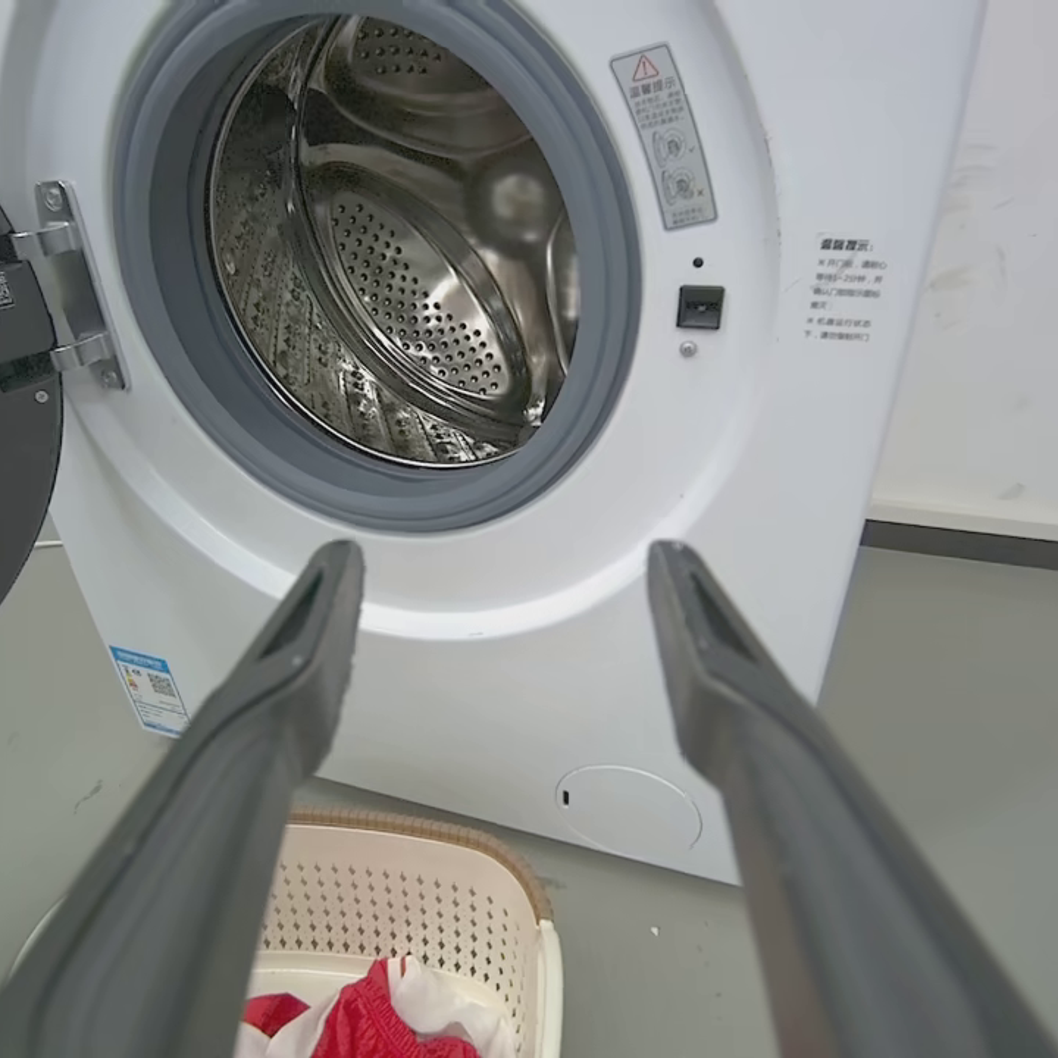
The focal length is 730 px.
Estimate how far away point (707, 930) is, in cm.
58.0
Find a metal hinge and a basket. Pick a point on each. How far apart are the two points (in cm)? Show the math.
Metal hinge: at (49, 247), depth ≈ 46.6 cm
Basket: at (396, 883), depth ≈ 52.7 cm
Offset across the image ≈ 48.8 cm
Depth offset = 52.7 - 46.6 = 6.1 cm
Total distance = √(offset across the image² + depth offset²) = √(48.8² + 6.1²) = 49.2 cm
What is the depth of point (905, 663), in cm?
82.0
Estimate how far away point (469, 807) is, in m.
0.634
